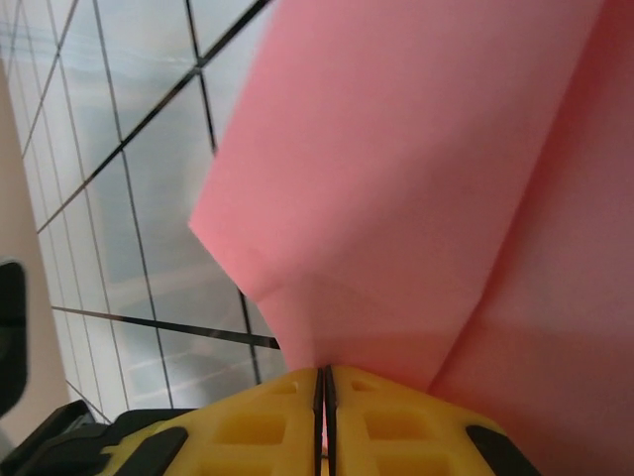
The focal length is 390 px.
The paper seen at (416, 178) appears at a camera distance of 7.6 centimeters.
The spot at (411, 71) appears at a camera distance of 7.2 centimeters.
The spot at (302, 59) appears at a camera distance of 9.2 centimeters.
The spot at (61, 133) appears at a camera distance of 32.2 centimeters.
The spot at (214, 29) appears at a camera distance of 12.9 centimeters.
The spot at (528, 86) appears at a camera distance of 6.1 centimeters.
